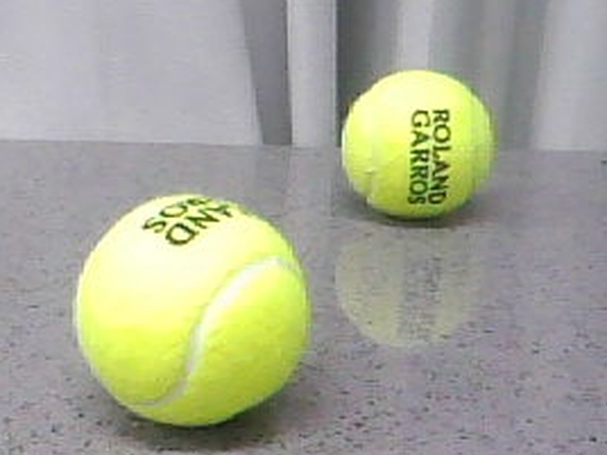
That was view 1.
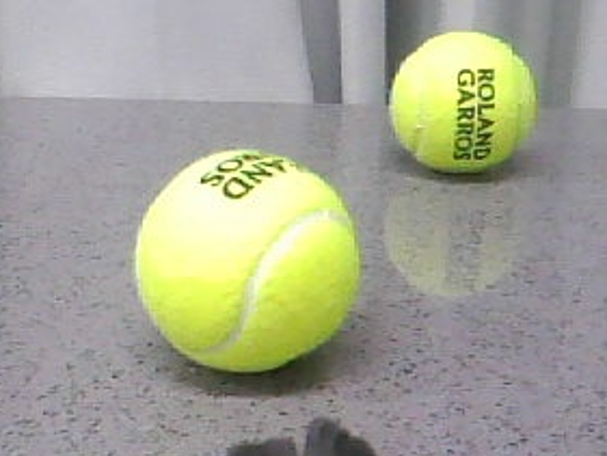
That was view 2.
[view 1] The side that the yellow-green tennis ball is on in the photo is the left.
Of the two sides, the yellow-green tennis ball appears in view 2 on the right.
